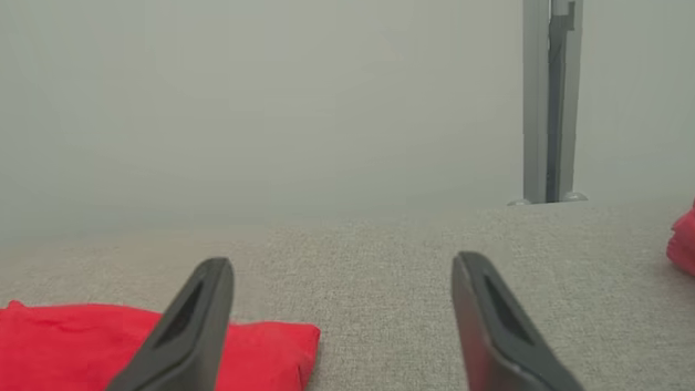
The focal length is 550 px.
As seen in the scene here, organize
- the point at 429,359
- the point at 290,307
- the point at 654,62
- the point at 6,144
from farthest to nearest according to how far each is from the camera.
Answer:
the point at 6,144
the point at 654,62
the point at 290,307
the point at 429,359

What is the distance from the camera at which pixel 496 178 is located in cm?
79.8

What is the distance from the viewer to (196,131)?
835 mm

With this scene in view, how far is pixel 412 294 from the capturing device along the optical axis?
1.268ft

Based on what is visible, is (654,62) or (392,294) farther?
(654,62)

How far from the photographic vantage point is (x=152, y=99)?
0.826m

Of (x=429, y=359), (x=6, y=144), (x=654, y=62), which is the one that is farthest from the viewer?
(x=6, y=144)

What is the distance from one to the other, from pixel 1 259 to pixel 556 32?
702mm

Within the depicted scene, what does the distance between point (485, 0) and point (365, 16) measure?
0.512 feet

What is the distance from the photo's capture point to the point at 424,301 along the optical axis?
377mm

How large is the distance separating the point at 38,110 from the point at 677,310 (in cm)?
88.9

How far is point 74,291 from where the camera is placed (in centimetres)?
44.0

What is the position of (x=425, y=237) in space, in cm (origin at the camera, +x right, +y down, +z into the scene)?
(6.6, 3.6, 46.4)

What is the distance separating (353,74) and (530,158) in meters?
0.277

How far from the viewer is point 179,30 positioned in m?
0.783

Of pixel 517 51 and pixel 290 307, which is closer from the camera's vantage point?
pixel 290 307

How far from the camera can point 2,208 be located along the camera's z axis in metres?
0.937

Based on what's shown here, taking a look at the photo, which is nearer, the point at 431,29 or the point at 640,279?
the point at 640,279

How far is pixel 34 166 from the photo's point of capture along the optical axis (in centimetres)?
89.6

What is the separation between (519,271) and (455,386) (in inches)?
4.84

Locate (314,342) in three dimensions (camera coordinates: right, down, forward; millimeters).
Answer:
(-20, 92, 337)

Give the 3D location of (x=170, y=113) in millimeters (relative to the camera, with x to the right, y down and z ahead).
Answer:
(-268, -124, 830)

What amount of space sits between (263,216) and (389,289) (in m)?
0.498
